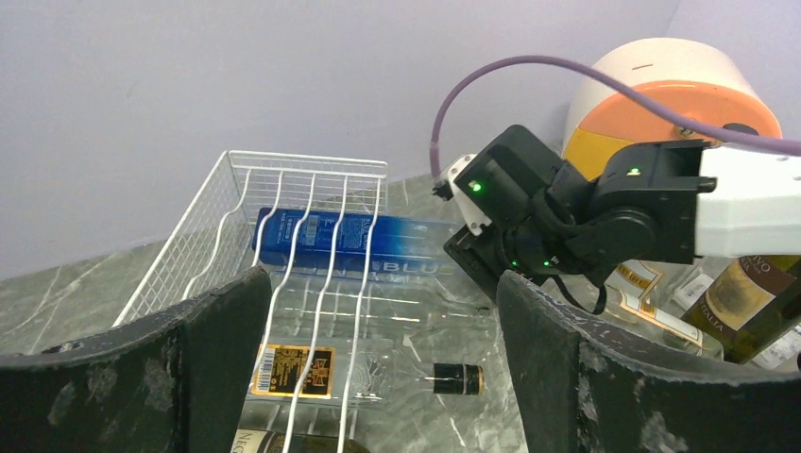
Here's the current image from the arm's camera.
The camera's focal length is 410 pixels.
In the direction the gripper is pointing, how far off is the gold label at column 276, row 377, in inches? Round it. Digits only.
2

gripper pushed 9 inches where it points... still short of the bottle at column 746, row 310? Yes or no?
no

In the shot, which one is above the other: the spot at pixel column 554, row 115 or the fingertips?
the spot at pixel column 554, row 115

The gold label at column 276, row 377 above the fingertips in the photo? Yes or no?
no

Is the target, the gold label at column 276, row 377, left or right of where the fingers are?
left

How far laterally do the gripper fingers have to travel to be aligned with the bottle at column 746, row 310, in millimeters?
right 346

